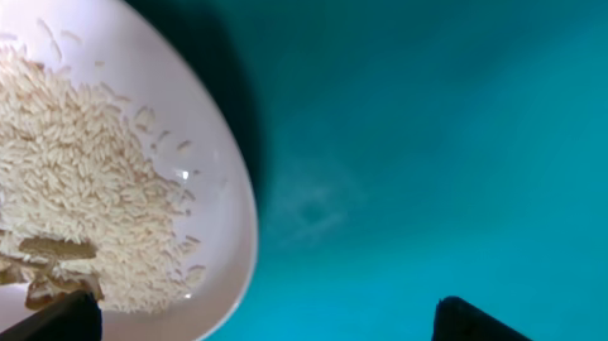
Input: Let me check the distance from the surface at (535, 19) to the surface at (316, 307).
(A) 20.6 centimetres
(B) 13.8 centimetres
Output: B
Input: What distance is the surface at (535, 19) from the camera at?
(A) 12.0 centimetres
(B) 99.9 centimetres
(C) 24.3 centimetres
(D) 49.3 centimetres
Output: A
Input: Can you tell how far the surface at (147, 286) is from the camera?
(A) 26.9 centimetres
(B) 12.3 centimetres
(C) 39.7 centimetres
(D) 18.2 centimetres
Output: D
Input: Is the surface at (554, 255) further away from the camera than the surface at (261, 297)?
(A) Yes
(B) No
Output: B
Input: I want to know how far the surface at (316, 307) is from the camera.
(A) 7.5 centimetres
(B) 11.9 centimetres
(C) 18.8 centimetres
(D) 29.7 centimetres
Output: C
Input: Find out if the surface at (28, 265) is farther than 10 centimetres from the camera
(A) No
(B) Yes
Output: B
